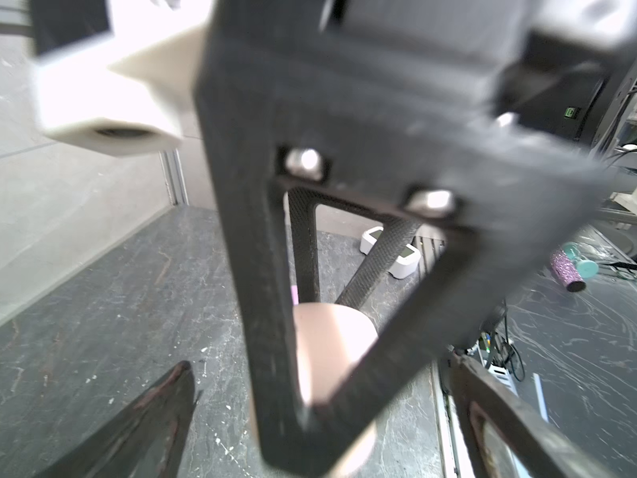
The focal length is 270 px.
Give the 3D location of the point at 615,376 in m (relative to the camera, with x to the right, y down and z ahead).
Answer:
(0.501, 0.215, 0.441)

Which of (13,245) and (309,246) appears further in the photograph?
(13,245)

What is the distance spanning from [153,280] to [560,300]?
87.5 centimetres

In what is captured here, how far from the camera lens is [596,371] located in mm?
447

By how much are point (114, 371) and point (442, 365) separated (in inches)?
20.03

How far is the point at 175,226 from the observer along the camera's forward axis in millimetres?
724

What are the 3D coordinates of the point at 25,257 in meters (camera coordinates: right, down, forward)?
(-0.538, 0.030, 0.508)

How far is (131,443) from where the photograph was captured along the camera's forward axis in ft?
0.21

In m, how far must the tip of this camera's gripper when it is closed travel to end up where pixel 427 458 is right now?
0.35

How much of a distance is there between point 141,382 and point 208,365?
0.09 meters

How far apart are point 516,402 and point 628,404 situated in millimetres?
574

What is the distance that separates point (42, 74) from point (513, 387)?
58.1 centimetres

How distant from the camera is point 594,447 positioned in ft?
1.18

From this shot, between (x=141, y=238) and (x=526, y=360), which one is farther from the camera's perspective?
(x=141, y=238)

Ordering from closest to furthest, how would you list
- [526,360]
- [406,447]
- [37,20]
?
[37,20] → [406,447] → [526,360]

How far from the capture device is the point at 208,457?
0.34 meters

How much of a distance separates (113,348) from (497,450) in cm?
53.2

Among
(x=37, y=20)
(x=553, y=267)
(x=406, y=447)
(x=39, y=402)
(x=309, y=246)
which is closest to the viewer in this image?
(x=37, y=20)

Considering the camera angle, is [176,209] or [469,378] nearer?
[469,378]

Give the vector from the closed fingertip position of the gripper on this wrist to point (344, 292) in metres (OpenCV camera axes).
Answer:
(0.011, -0.023, 0.033)

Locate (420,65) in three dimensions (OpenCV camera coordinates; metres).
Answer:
(0.014, -0.023, 0.036)

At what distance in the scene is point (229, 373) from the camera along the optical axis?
1.376 ft

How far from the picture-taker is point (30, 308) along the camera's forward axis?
0.49m

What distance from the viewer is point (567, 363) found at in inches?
17.99

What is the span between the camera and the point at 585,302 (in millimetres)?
574

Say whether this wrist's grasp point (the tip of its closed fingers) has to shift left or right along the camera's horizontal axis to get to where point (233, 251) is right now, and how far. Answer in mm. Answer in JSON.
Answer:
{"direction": "left", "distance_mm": 18}

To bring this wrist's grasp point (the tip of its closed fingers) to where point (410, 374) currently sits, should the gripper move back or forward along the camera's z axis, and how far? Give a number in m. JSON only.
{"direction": "back", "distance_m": 0.045}
